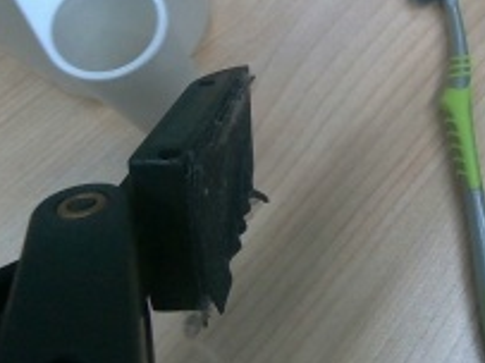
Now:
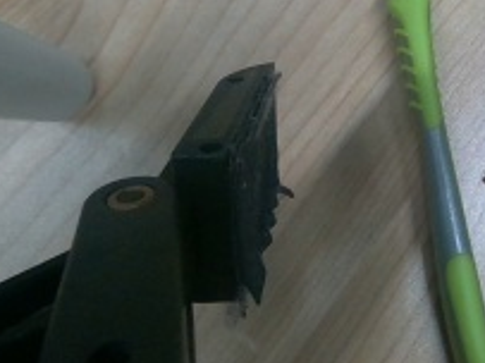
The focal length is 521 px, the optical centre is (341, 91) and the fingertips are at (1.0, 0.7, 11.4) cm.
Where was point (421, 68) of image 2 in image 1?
[466, 145]
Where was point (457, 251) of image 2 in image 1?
out of view
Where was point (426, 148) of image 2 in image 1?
[469, 204]
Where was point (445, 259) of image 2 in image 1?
out of view
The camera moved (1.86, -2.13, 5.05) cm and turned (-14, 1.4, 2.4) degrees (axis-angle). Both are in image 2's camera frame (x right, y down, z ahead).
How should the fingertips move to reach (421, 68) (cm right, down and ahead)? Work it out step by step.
Same point in image 1: (466, 145)
Lens distortion: small
Without the rotation = (466, 145) rotated by (14, -1.4, -2.4) degrees = (453, 12)
Shift in y = 12 − 68 = -56 px
Pixels from centre = 12 − 91 = -79 px
Depth = (focal length × move down − pixels from centre × move ahead) ÷ shift = (521 × (-2.13) − (-79) × 5.05) ÷ (-56) = (-1109.73 − (-398.95)) ÷ (-56) = -710.78 ÷ (-56) = 12.7 cm
Right of the camera = (x − centre x) × depth ÷ focal length = (421 − 341) × 12.7 ÷ 521 = 2.0 cm
Down from the camera = (y − centre y) × depth ÷ focal length = (68 − 91) × 12.7 ÷ 521 = -0.6 cm
From the fingertips = (right, down, depth) − fingertips = (2.0, -0.6, 12.7) − (1.0, 0.7, 11.4) = (1.0, -1.3, 1.3) cm
Would the fingertips close on that exact spot? no
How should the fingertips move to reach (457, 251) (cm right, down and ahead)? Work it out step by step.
Same point in image 1: out of view, so can't triangulate
Estimated depth ≈ 12.4 cm
Right of the camera = (x − centre x) × depth ÷ focal length = (457 − 341) × 12.4 ÷ 521 = 2.8 cm
Down from the camera = (y − centre y) × depth ÷ focal length = (251 − 91) × 12.4 ÷ 521 = 3.8 cm
From the fingertips = (right, down, depth) − fingertips = (2.8, 3.8, 12.4) − (1.0, 0.7, 11.4) = (1.8, 3.1, 1.0) cm
Would the fingertips close on that exact spot? no
